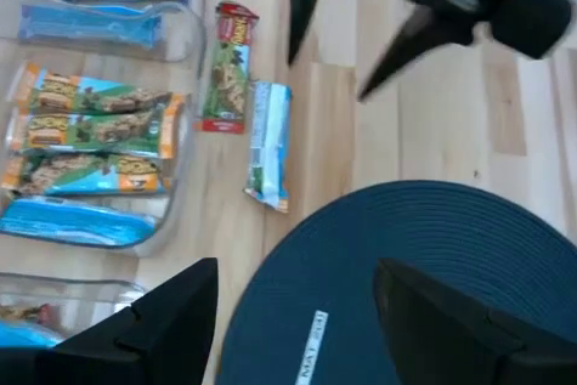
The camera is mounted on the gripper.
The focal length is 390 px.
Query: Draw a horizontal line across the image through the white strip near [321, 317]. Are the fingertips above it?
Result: Yes.
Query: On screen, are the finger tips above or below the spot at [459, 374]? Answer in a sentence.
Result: The finger tips appear above the spot at [459, 374] in the photo.
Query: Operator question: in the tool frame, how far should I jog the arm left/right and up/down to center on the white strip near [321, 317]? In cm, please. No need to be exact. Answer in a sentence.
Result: It's 4 cm to the right and 14 cm down in the gripper's frame.
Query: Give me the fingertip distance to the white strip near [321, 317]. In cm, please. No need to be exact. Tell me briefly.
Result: It measures 23 cm.
